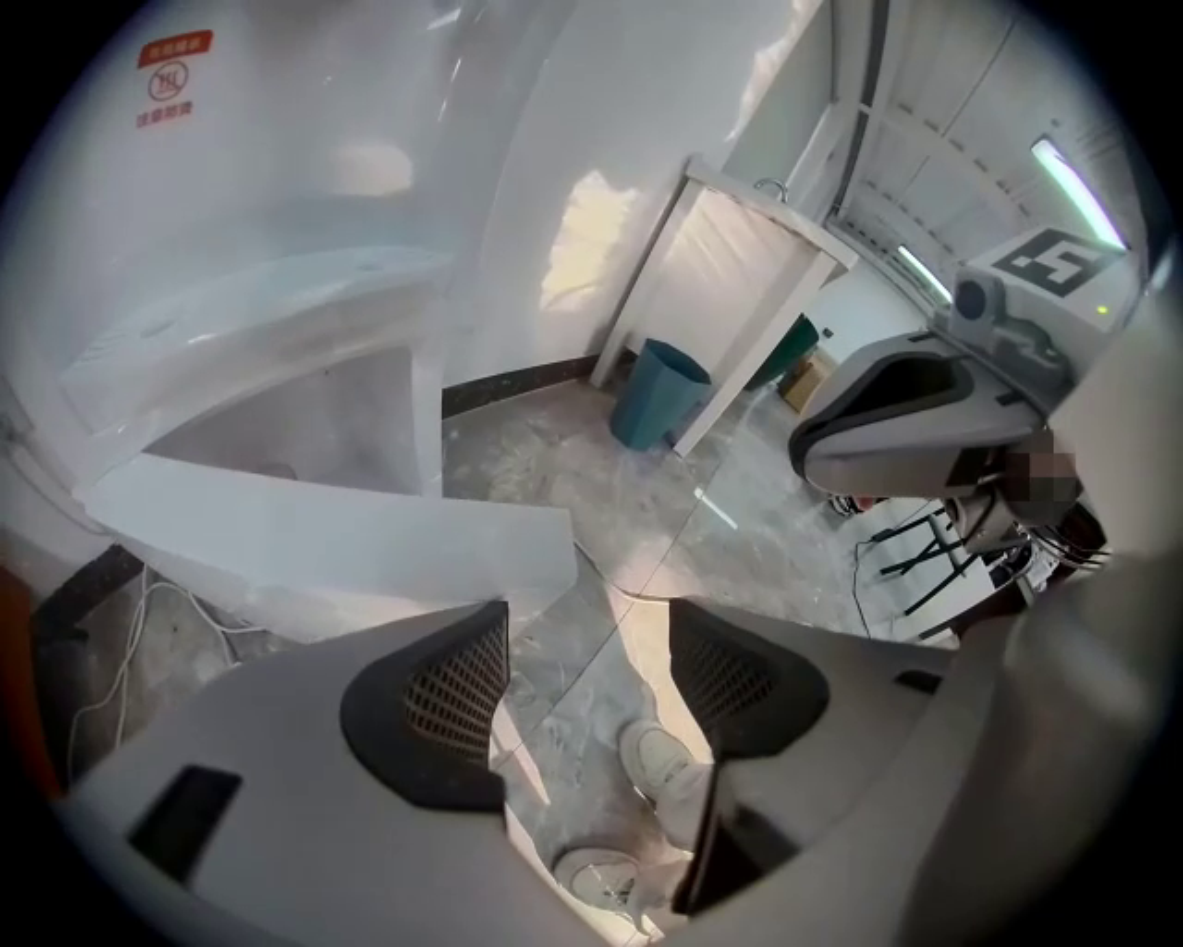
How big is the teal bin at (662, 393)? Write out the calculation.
Real size ≈ 34.0 cm
Edges: (634, 449), (684, 354)
Apparent size = √((684 − 634)² + (449 − 354)²) = 107 px
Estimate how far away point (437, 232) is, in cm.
32.4
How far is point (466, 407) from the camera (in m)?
0.69
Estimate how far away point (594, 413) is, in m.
0.92
